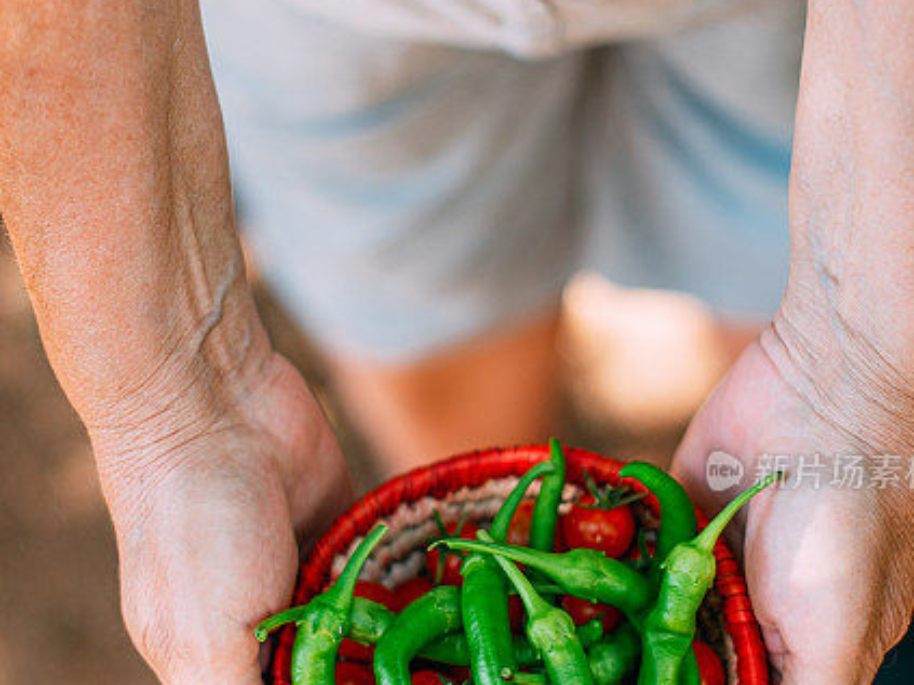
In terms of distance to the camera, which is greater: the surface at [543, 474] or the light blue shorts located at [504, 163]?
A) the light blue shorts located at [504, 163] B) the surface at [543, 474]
A)
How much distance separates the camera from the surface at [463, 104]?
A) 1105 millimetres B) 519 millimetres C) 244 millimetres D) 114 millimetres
A)
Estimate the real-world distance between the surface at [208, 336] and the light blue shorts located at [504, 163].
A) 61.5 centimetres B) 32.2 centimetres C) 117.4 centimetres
B)
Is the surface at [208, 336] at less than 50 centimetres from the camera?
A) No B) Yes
A)
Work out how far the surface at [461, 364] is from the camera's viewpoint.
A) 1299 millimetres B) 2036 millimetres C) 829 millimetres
A)
